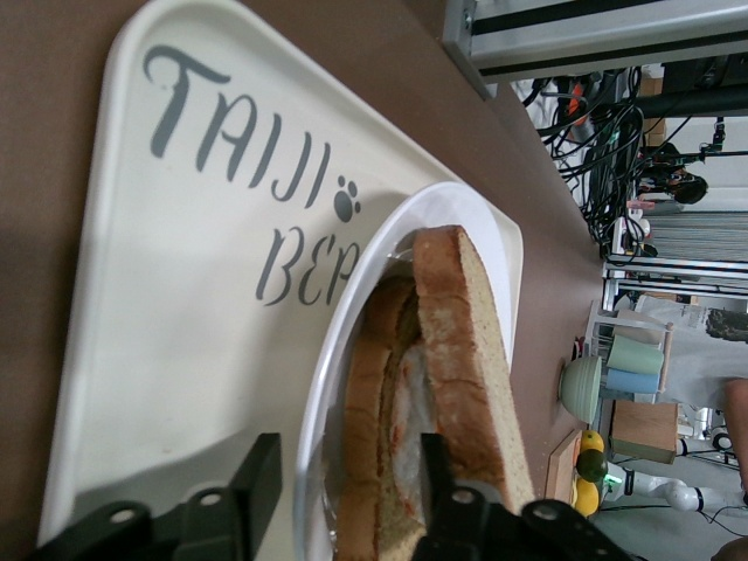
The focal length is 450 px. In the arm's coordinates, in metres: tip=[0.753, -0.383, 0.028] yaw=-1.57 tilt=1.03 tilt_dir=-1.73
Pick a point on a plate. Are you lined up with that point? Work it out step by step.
Plate: at (442, 203)
Going straight down, the gripper lands at: (319, 446)
Error right in the image ≈ 0.076 m
Error up in the image ≈ 0.086 m
Image right, in the arm's axes = (cos(yaw), sin(yaw)) = (cos(-1.57), sin(-1.57)) = (0.001, -1.000)
Image up, in the arm's axes = (-sin(yaw), cos(yaw)) = (1.000, 0.001)
Move = error right × image right + error up × image up = 0.076 × (0.001, -1.000) + 0.086 × (1.000, 0.001) = (0.086, -0.076) m
Target = tip + move = (0.753, -0.383) + (0.086, -0.076) = (0.839, -0.459) m
Distance to move = √(0.086² + (-0.076)²) = 0.115 m
Lined up (within 0.02 m)? 0.115 ≥ 0.02, so no
